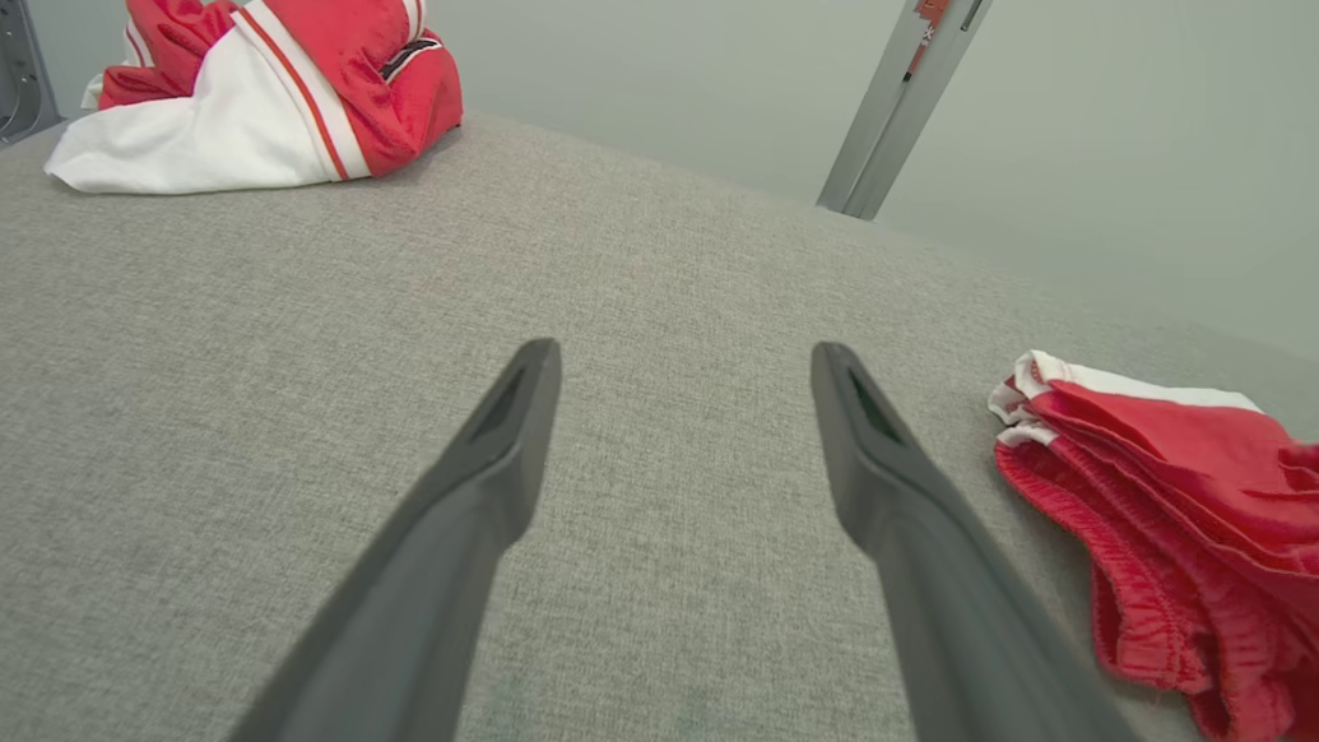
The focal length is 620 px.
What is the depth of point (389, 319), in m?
0.235
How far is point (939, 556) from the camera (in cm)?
7.5
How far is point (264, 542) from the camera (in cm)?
16.6
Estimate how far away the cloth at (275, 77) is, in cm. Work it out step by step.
Physical size ≈ 17.3 cm
Endpoints: (102, 81), (456, 74)
Apparent size = √((456 - 102)² + (81 - 74)²) = 354 px
Depth = focal length · physical size / apparent size = 620 · 17.3 / 354 = 30.3 cm
